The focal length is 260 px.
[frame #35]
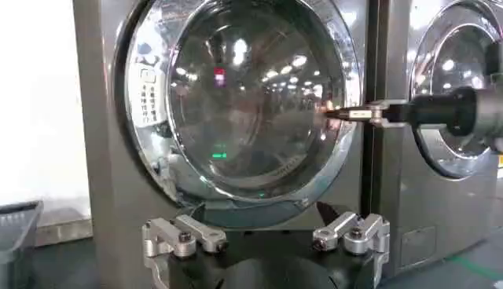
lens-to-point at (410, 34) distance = 70.8 cm
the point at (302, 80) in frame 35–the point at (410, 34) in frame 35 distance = 37.1 cm
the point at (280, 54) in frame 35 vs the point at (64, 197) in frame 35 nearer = the point at (280, 54) in frame 35
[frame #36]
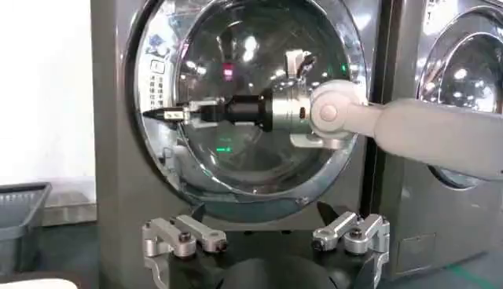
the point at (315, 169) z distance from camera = 63.1 cm
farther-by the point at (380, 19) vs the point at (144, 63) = 22.7 cm
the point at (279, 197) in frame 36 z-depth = 61.4 cm
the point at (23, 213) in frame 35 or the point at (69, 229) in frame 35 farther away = the point at (69, 229) in frame 35
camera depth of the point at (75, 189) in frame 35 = 109.4 cm
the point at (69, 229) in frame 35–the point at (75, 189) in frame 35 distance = 17.4 cm
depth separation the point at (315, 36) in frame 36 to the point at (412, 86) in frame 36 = 10.0 cm
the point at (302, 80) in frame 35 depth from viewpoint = 60.4 cm
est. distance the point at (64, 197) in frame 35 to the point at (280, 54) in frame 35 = 107.3 cm
